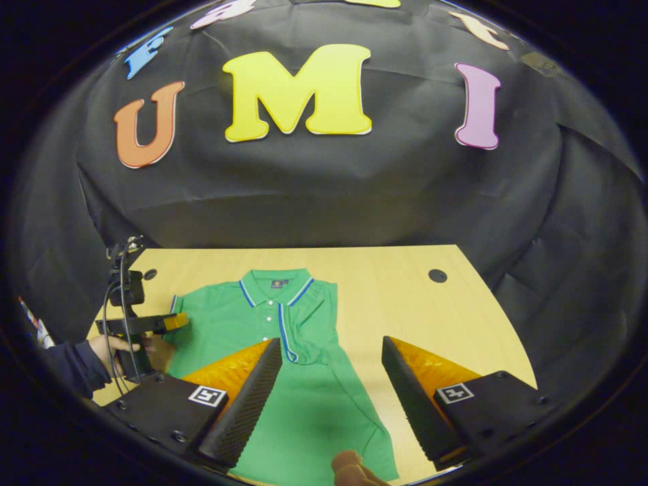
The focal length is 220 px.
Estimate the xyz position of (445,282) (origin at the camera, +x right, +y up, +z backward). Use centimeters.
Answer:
(32.2, -11.7, -50.6)

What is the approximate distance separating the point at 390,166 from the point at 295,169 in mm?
236

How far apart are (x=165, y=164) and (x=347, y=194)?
535 mm

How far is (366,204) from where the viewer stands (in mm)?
567

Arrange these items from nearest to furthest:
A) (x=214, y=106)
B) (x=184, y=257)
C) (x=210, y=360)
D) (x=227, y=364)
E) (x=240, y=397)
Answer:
(x=240, y=397) < (x=227, y=364) < (x=210, y=360) < (x=214, y=106) < (x=184, y=257)

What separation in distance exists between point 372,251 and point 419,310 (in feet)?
0.847

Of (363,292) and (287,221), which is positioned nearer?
(363,292)

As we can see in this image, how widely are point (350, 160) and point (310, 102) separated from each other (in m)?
0.194

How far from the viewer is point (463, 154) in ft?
1.498

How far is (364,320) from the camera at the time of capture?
1.380 ft

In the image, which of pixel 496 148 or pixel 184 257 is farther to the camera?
pixel 184 257

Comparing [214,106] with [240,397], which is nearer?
[240,397]

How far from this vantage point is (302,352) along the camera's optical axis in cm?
34.5

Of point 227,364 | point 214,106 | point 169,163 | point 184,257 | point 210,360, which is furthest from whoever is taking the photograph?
point 184,257

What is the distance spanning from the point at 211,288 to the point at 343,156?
0.496m

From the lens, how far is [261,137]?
0.452 m

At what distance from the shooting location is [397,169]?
0.501 metres

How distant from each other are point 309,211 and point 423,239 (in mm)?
373

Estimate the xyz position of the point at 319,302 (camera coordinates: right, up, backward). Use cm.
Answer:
(-1.0, -15.0, -47.3)

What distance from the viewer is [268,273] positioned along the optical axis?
1.804ft

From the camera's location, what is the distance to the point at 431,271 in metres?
0.548

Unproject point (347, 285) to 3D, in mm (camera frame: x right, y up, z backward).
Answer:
(57, -117, -520)

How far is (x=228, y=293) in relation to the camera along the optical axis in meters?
0.486
